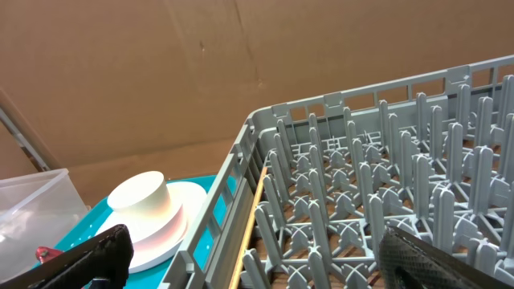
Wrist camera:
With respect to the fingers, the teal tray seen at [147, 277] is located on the left.
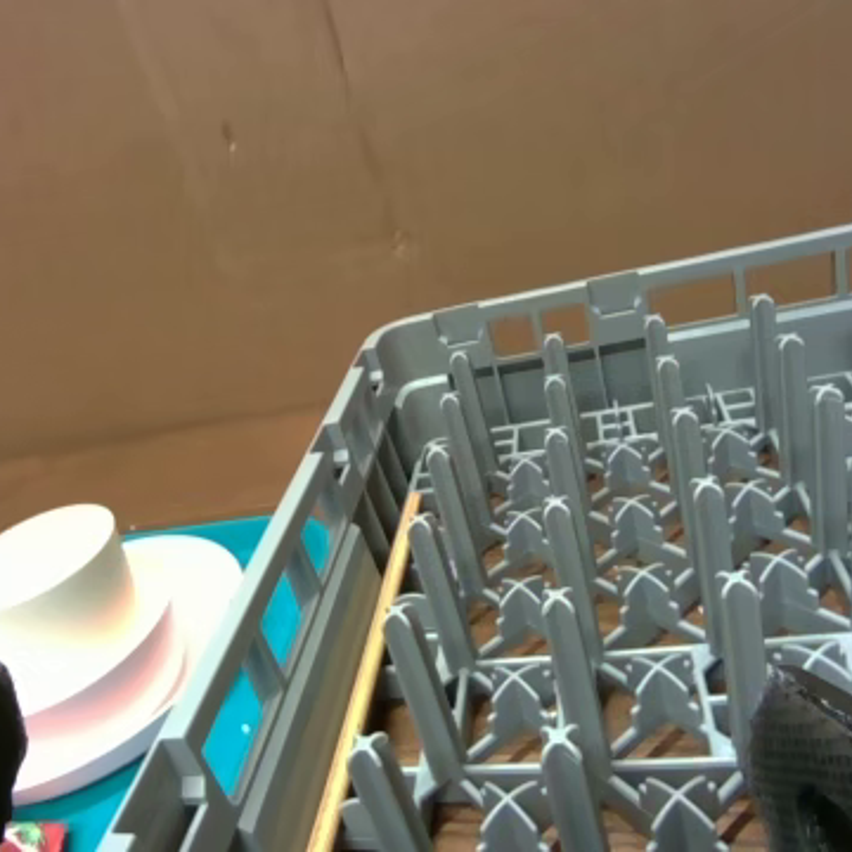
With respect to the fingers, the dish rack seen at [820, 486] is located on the right.
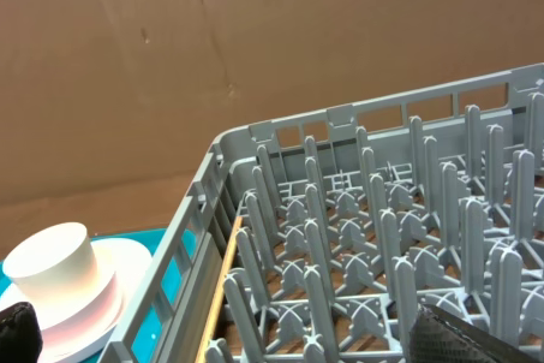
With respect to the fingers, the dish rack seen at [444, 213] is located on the right.
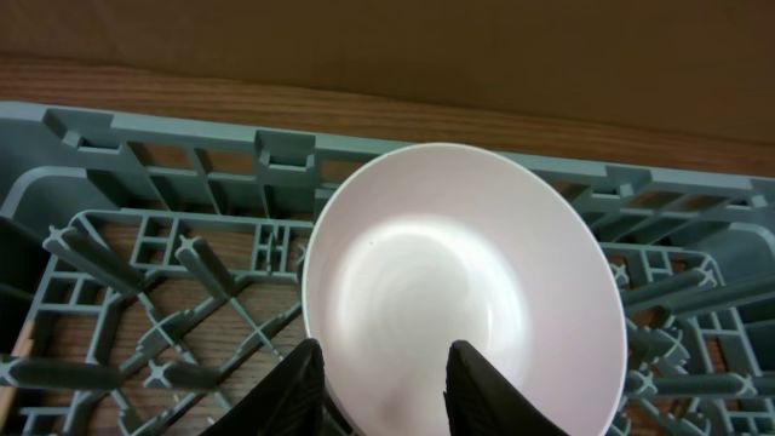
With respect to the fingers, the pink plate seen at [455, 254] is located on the right.
